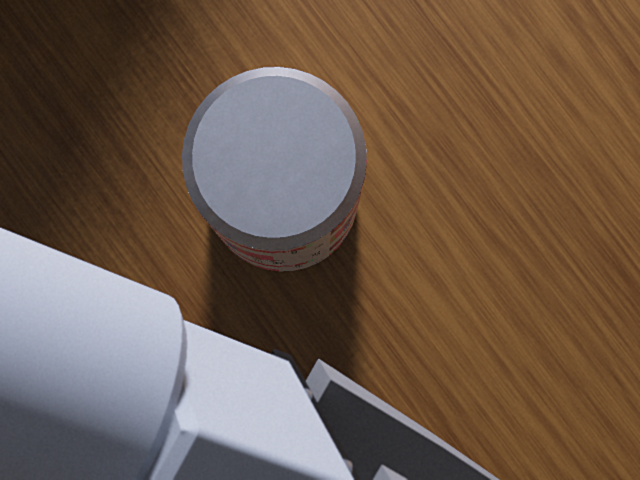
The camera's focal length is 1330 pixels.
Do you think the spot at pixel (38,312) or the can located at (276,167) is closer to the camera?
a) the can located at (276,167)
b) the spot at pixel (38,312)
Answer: b
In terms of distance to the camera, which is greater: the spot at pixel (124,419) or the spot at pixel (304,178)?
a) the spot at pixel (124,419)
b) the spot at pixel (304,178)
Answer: b
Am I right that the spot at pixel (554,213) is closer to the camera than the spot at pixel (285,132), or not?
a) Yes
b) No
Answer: b
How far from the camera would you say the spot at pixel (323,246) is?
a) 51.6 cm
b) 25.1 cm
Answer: a
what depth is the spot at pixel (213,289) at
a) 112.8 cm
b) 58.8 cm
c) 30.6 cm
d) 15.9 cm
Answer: b
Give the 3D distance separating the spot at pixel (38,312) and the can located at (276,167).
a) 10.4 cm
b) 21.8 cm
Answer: b
